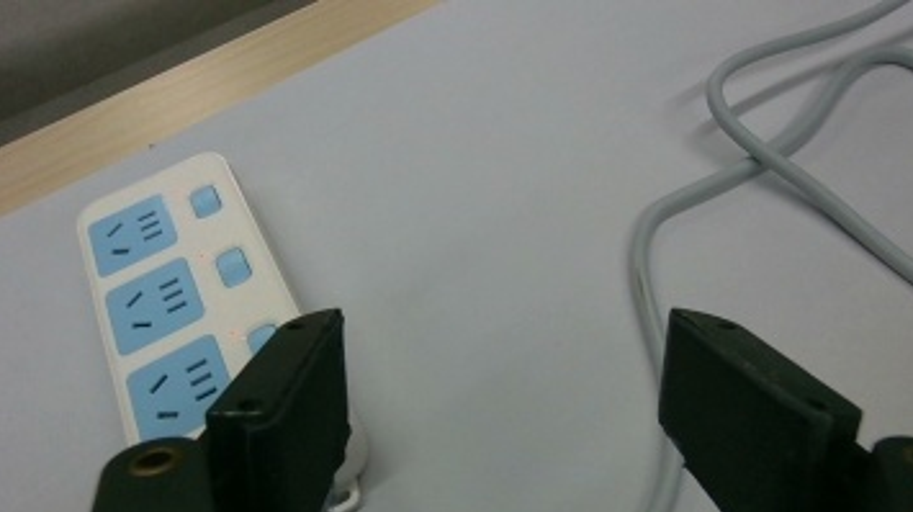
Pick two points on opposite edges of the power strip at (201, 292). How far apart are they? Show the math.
True size ≈ 6.9 cm
Edges: (104, 336), (273, 261)
Apparent size = √((273 − 104)² + (336 − 261)²) = 185 px
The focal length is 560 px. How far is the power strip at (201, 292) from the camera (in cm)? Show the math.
Distance = focal length × true size / apparent size = 560 × 6.9 / 185 = 20.9 cm
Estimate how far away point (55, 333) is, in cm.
25.1
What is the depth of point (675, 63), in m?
0.31
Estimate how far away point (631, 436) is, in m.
0.20
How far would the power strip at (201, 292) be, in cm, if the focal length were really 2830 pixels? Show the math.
Distance = focal length × true size / apparent size = 2830 × 6.9 / 185 = 105.6 cm
